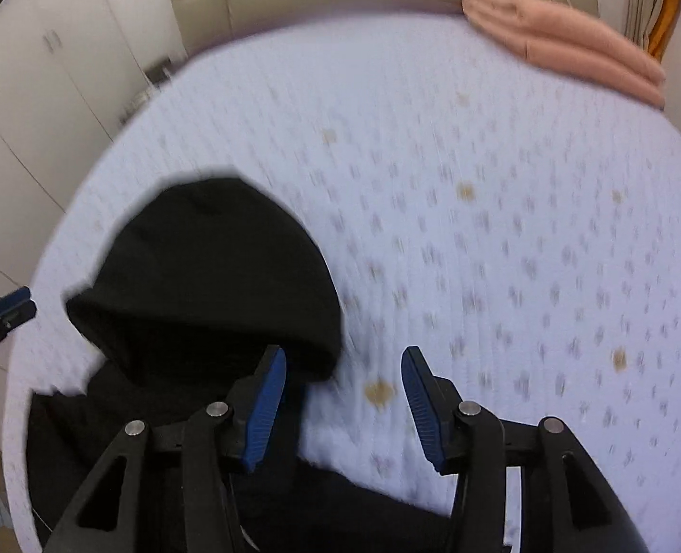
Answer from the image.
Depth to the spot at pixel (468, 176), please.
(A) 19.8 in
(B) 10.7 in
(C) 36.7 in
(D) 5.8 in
B

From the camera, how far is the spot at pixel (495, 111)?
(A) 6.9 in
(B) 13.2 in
B

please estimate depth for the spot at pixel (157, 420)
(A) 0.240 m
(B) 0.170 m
B

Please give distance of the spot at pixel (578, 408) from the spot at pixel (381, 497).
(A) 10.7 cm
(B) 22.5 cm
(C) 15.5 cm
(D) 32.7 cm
C

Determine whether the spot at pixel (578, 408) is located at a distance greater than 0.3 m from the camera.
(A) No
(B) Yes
A

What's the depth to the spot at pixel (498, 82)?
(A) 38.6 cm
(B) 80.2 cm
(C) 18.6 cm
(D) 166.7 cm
A

